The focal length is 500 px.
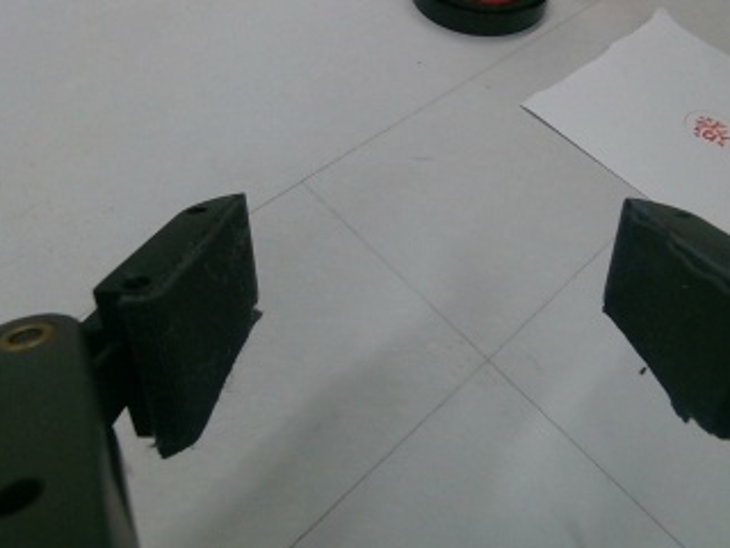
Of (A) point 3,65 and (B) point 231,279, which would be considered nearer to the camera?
(B) point 231,279

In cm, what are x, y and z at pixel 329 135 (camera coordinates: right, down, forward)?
(-1.4, -5.4, 19.6)

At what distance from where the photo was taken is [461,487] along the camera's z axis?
0.424ft

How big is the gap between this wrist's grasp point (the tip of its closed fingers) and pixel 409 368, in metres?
0.05

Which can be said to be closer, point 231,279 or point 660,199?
point 231,279

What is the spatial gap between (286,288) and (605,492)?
109 millimetres

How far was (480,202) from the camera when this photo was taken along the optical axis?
179mm

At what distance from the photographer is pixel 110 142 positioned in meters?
0.19

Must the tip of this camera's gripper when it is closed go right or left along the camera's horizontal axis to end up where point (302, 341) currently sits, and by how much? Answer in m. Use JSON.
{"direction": "left", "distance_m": 0.031}

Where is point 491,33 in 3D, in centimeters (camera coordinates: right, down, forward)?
(6.0, -11.3, 22.9)

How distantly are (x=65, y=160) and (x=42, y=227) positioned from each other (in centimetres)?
3.0

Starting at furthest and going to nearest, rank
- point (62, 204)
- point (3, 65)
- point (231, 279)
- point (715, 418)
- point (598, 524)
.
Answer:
point (3, 65)
point (62, 204)
point (598, 524)
point (231, 279)
point (715, 418)

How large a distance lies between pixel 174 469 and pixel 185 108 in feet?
0.46

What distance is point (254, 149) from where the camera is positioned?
0.19 metres

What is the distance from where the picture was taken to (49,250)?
16.9cm

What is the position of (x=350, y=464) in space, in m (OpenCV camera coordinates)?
(-0.004, 0.051, 0.133)

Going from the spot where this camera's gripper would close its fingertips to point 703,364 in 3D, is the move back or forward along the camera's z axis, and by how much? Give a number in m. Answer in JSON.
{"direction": "back", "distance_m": 0.031}

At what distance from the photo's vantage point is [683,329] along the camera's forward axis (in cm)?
8.0

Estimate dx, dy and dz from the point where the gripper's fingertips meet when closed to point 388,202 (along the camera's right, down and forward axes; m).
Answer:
(-0.003, -0.021, 0.072)

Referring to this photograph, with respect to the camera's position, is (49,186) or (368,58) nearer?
(49,186)

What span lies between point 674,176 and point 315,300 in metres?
0.15

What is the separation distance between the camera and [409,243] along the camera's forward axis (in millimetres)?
170

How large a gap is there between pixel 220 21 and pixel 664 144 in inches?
8.06

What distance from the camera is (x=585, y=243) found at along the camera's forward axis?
0.556ft

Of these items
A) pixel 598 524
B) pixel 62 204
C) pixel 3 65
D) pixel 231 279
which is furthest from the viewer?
pixel 3 65

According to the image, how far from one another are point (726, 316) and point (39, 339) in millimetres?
100

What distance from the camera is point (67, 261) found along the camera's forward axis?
16.6cm
